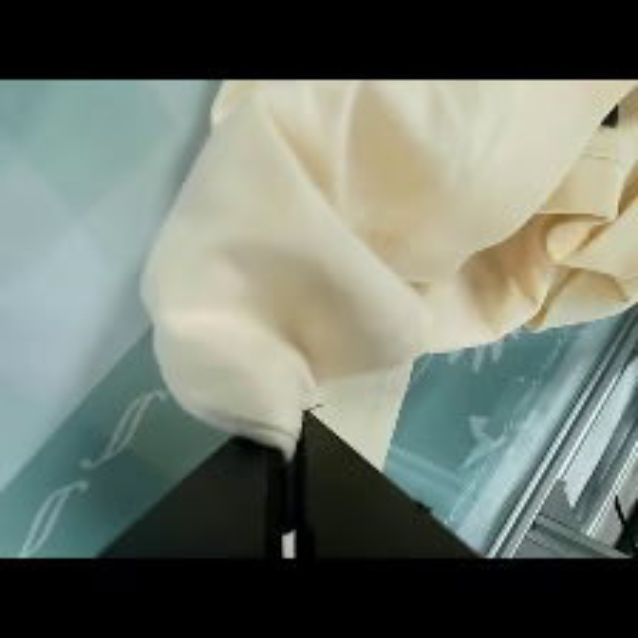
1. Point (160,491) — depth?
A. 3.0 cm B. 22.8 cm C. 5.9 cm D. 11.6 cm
B. 22.8 cm
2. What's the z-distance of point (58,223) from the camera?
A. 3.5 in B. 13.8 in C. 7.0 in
C. 7.0 in
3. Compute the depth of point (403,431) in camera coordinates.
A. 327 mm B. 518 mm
A. 327 mm
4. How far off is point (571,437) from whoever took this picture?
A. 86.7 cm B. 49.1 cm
B. 49.1 cm
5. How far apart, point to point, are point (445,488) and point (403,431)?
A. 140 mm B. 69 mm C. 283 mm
B. 69 mm
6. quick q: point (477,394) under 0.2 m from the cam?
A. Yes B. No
B. No
